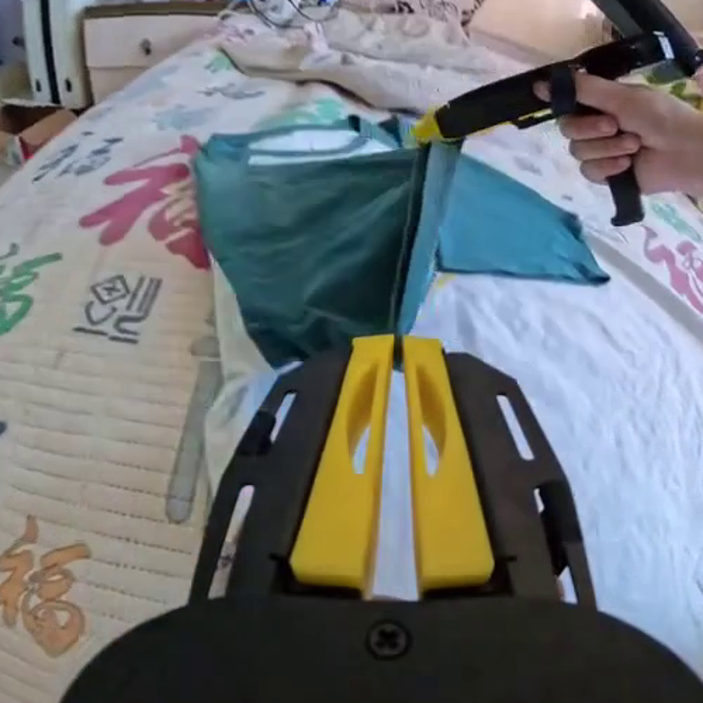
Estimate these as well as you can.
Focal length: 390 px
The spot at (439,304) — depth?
0.286 m
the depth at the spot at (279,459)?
0.083 m
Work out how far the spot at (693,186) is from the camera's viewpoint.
0.167 m
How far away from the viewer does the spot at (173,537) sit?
0.167 m
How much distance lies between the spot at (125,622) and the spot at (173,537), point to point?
0.048 m
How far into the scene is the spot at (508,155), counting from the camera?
0.494 m
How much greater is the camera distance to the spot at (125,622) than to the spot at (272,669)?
0.094 m
